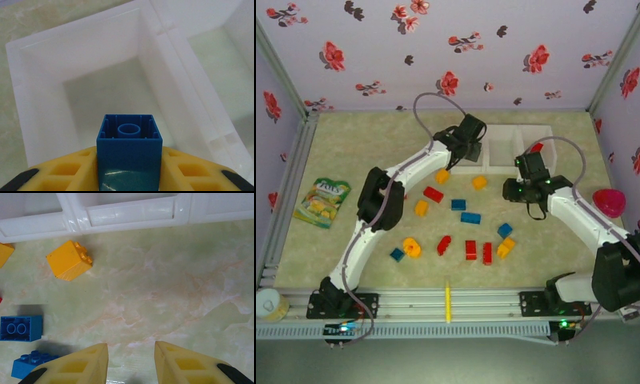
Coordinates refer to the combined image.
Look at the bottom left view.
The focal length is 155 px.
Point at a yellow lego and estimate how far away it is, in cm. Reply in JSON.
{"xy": [68, 259], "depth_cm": 18.2}
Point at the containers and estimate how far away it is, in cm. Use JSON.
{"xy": [127, 213], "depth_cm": 16.2}
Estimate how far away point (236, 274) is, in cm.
17.5
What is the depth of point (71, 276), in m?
0.20
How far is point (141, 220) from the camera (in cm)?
16.5
